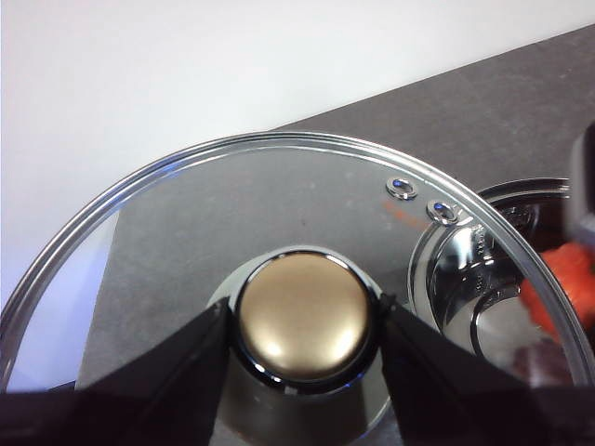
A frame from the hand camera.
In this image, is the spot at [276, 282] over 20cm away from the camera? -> No.
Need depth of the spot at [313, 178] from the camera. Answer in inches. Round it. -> 24in.
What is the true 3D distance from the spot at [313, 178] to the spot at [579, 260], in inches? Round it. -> 14in.
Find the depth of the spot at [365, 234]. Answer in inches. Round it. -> 21in.
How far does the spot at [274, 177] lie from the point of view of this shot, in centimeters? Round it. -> 63cm.
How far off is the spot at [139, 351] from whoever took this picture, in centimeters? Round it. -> 56cm.
